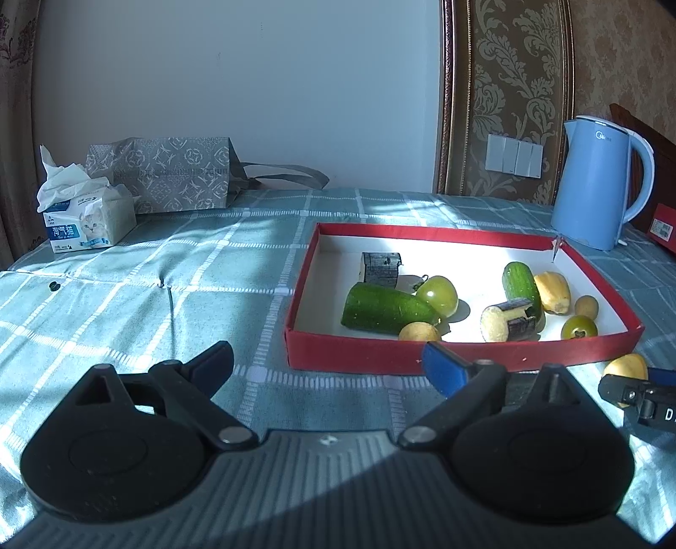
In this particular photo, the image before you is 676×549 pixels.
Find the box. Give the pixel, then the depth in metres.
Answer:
(391, 354), 0.184 metres

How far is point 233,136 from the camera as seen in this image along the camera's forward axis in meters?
0.699

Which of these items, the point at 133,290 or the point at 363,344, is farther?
the point at 133,290

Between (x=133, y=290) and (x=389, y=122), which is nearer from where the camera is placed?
(x=133, y=290)

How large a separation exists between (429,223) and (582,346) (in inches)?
12.45

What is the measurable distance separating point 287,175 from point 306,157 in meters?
0.170

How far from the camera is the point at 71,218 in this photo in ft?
1.104

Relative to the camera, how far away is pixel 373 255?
27.0cm

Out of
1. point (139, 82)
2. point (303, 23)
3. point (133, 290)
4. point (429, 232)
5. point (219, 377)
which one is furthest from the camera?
point (139, 82)

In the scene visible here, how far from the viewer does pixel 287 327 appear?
18.8cm

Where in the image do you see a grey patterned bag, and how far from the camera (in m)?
(169, 173), 0.462 m

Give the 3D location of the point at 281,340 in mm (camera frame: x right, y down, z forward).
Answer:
(-35, 53, 225)

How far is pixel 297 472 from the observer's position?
0.049 metres

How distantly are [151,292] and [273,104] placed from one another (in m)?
0.568

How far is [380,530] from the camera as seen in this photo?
3.6 centimetres

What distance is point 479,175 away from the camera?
0.676 meters

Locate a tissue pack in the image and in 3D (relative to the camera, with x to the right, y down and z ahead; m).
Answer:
(84, 224), at (-0.343, -0.061, 0.342)

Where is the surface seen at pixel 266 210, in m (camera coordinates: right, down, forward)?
(-0.096, -0.089, 0.475)

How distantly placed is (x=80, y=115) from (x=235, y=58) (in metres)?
0.536

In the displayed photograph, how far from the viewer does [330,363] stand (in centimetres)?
19.3
